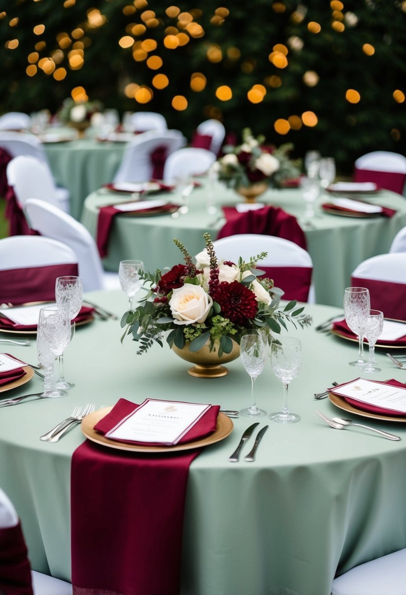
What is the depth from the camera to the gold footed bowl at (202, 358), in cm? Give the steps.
Edge pixels: (172, 350), (239, 346)
Actual size parallel to the image plane ≈ 17.7 cm
Size in the image = √((239 - 172)² + (350 - 346)²) = 67 px
Focal length ≈ 720 px
Depth = focal length × actual size / size in the image = 720 × 17.7 / 67 = 190.2 cm
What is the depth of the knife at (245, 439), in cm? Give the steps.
Edge pixels: (255, 422), (232, 462)
Actual size parallel to the image plane ≈ 9.8 cm
Size in the image = √((255 - 232)² + (462 - 422)²) = 46 px
Depth = focal length × actual size / size in the image = 720 × 9.8 / 46 = 153.4 cm
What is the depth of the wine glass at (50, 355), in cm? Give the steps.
Edge pixels: (48, 306), (53, 397)
Actual size parallel to the image plane ≈ 21.8 cm
Size in the image = √((53 - 48)² + (397 - 306)²) = 91 px
Depth = focal length × actual size / size in the image = 720 × 21.8 / 91 = 172.5 cm
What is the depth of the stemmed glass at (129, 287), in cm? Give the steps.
Edge pixels: (135, 260), (129, 309)
Actual size parallel to the image plane ≈ 16.1 cm
Size in the image = √((135 - 129)² + (309 - 260)²) = 49 px
Depth = focal length × actual size / size in the image = 720 × 16.1 / 49 = 236.6 cm
